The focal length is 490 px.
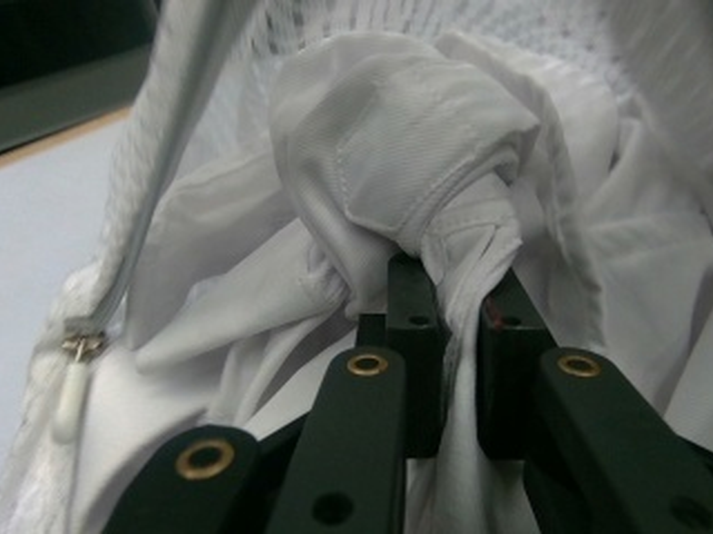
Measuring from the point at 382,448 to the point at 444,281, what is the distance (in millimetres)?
45

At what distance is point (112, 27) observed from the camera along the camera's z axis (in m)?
1.483

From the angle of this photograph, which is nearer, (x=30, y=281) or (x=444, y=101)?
(x=444, y=101)

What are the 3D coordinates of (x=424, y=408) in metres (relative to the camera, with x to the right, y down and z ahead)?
(0.012, 0.024, 0.082)

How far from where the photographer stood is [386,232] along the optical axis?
100mm

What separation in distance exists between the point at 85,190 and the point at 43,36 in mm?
1391

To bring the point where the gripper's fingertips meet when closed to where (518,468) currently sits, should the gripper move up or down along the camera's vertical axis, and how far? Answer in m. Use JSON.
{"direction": "down", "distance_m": 0.028}

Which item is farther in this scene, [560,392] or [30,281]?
[30,281]

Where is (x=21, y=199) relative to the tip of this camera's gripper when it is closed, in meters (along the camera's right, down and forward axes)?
(-0.248, -0.054, 0.237)

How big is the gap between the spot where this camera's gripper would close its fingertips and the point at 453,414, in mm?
34

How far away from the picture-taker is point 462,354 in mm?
86

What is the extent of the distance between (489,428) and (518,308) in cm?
2.1

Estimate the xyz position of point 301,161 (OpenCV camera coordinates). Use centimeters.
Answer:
(-1.2, -2.4, 10.9)

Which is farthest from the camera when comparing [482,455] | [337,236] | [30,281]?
[30,281]

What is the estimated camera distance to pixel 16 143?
1.451 meters

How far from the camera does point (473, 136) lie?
0.095m

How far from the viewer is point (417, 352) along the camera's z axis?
0.080 m

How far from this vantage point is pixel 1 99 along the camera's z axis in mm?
1398

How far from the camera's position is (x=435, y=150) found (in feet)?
0.315

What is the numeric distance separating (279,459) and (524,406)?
0.133 ft

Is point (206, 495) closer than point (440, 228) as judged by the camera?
Yes

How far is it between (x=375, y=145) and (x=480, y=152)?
2.2 cm

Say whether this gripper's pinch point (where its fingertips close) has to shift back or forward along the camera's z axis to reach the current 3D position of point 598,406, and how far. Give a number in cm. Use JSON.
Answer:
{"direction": "back", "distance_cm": 5.1}

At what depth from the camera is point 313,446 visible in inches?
2.25

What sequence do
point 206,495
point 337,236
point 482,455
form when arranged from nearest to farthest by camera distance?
1. point 206,495
2. point 482,455
3. point 337,236

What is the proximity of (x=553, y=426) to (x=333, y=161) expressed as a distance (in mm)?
71

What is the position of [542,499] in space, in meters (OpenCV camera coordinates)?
(0.029, 0.037, 0.073)
